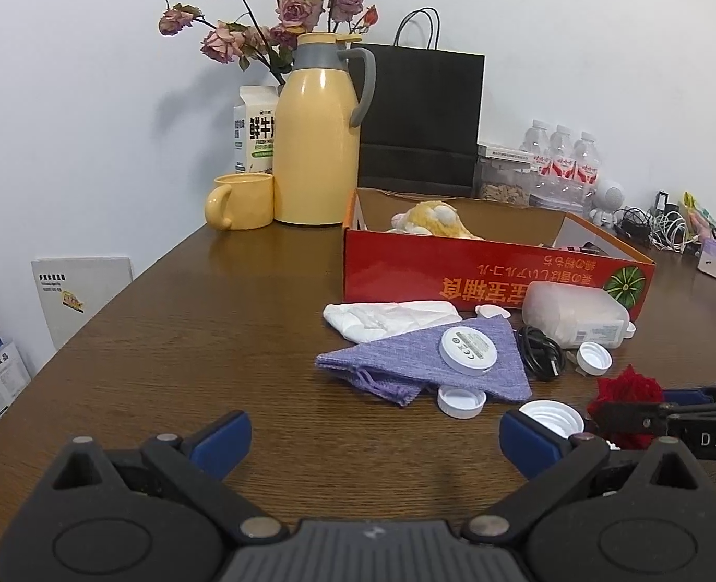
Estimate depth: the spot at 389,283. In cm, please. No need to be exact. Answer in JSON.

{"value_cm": 34}

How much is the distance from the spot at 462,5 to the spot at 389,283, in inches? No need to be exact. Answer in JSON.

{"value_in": 28}

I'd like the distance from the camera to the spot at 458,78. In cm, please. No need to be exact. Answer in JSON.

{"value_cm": 62}

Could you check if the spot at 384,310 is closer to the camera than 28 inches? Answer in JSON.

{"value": true}

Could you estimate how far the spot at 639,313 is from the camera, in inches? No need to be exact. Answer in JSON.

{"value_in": 14}

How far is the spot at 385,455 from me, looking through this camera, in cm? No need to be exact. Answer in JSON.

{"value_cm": 19}

